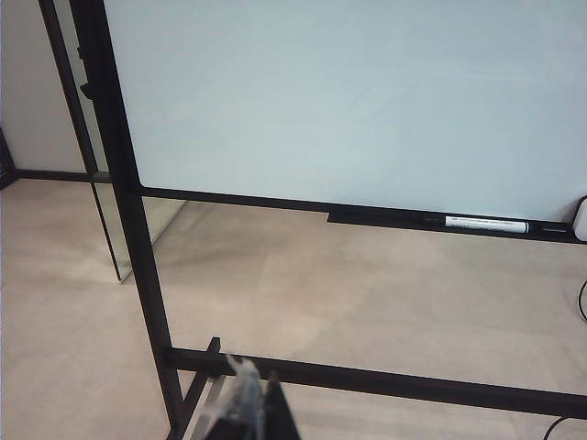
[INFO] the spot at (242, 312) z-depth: 1.41 m
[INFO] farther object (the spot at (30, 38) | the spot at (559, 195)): the spot at (30, 38)
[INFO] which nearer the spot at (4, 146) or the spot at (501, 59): the spot at (501, 59)
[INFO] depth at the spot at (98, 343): 1.30 m
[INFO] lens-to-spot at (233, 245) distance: 1.78 m
